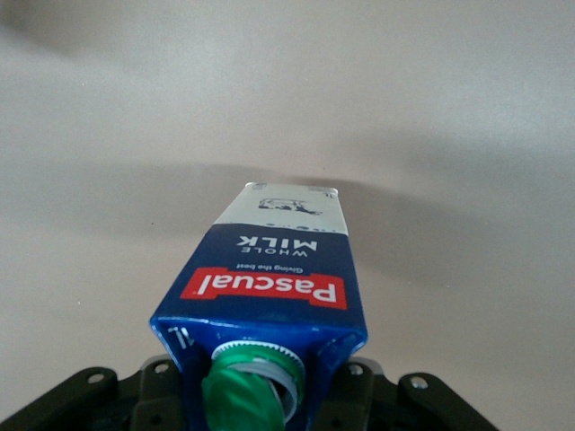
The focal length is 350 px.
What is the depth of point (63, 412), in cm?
9.2
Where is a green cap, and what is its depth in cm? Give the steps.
Position in the image: (243, 399)
Edge pixels: (202, 386), (303, 386)
Size in pixels = 303 - 202 = 101 px
Real size ≈ 3.2 cm
Depth = focal length · real size / size in pixels = 350 · 3.2 / 101 = 11.1 cm
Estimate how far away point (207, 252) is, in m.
0.147
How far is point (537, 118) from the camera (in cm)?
34.8
